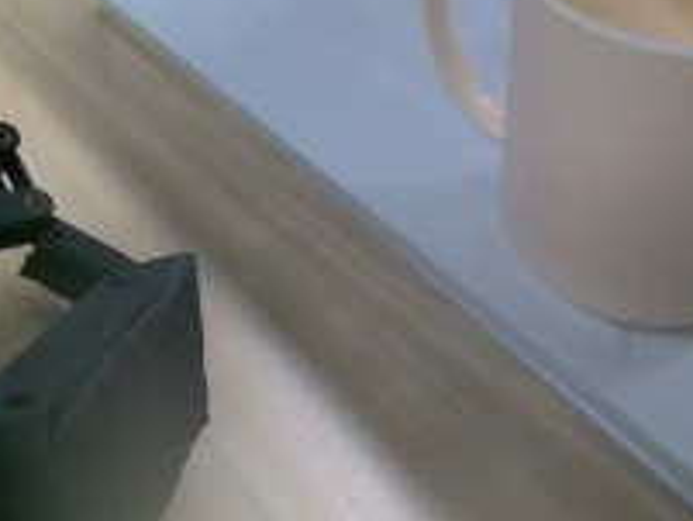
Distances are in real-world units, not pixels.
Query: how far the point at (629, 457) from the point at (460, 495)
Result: As the crow flies, the point at (629, 457) to the point at (460, 495) is 4.6cm.
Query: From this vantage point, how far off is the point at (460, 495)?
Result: Measured from the camera, the point at (460, 495) is 19.6cm away.
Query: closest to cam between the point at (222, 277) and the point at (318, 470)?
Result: Of the point at (222, 277) and the point at (318, 470), the camera is closer to the point at (318, 470).
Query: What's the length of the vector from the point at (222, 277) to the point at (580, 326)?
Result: The point at (222, 277) and the point at (580, 326) sit about 11.8cm from each other.
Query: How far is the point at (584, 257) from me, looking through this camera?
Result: The distance from the camera to the point at (584, 257) is 18.8cm.
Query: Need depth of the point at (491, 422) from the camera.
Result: From the lens, the point at (491, 422) is about 20.7cm away.
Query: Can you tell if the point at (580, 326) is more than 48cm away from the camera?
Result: no
